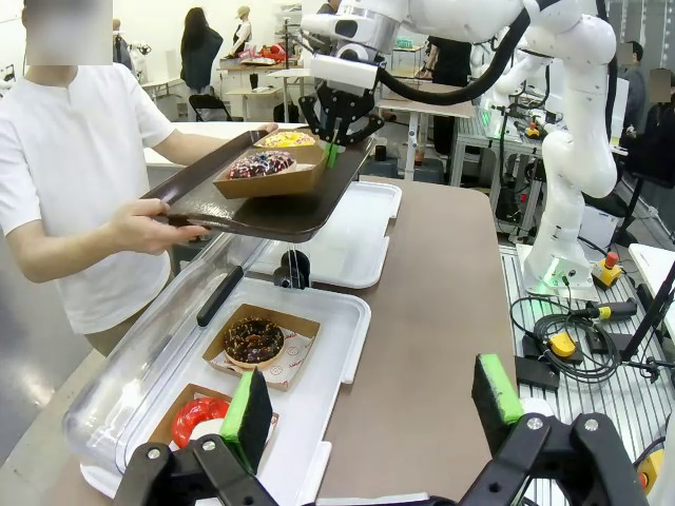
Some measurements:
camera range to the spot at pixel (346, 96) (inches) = 19
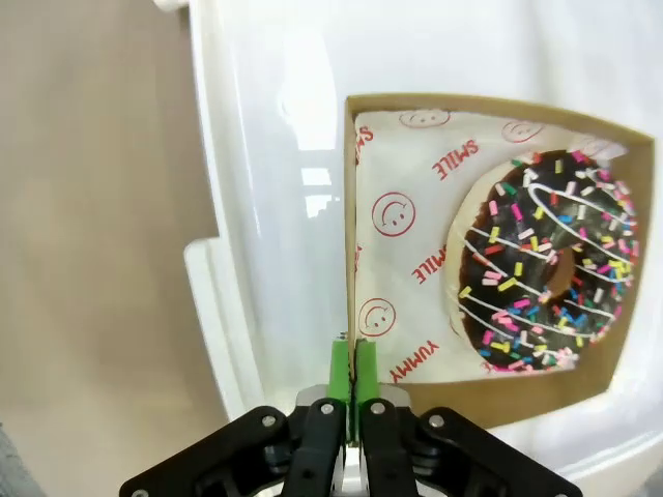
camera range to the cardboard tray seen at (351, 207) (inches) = 6
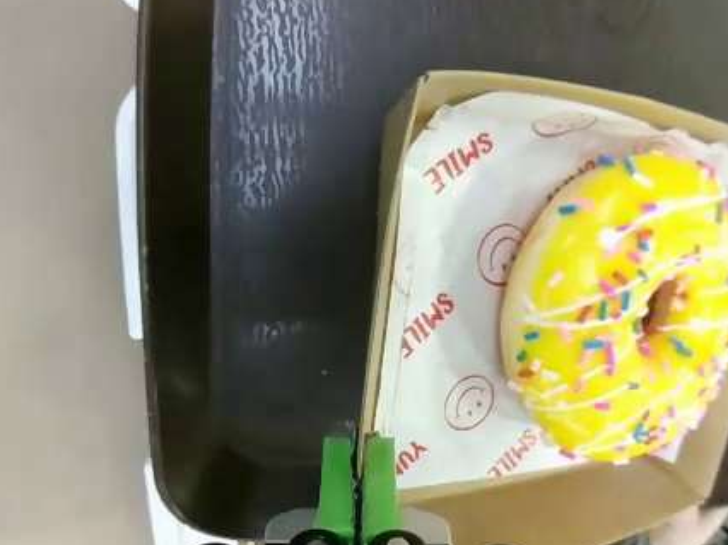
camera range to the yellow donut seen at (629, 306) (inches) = 6
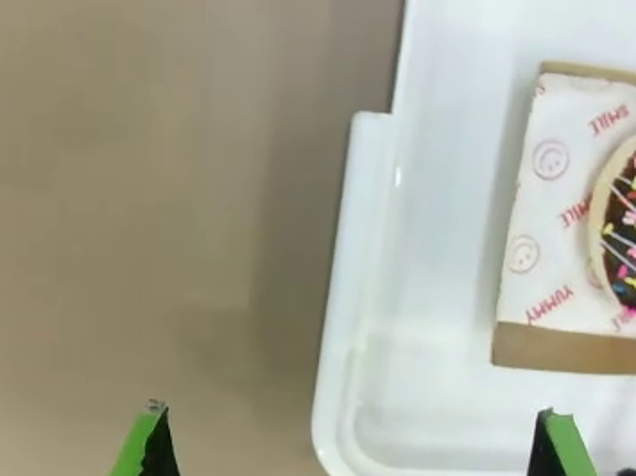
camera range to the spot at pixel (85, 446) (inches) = 13
